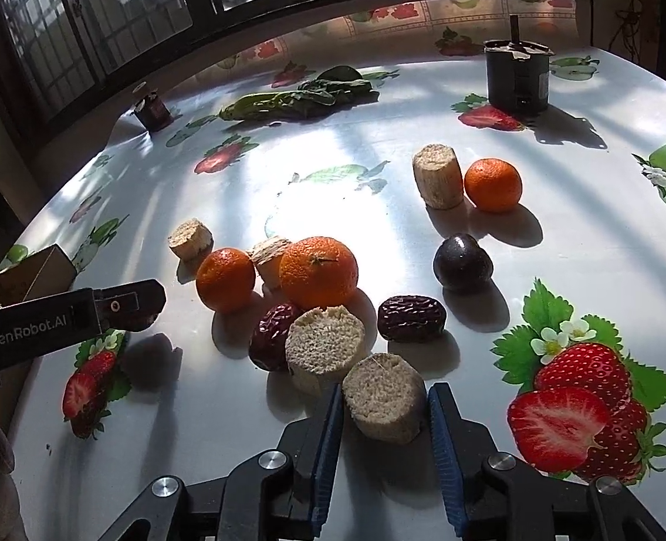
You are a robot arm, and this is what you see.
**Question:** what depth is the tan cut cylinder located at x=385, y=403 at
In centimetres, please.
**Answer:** Its depth is about 10.4 centimetres.

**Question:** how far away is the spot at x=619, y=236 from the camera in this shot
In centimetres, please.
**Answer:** 14.8 centimetres or so.

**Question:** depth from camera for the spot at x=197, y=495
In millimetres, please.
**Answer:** Its depth is about 66 millimetres.

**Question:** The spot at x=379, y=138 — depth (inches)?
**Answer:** Its depth is about 11.1 inches.

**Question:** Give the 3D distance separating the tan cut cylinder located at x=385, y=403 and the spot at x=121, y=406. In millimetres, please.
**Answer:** Around 154 millimetres.

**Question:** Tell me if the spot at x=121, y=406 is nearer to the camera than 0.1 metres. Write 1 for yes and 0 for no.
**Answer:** 0

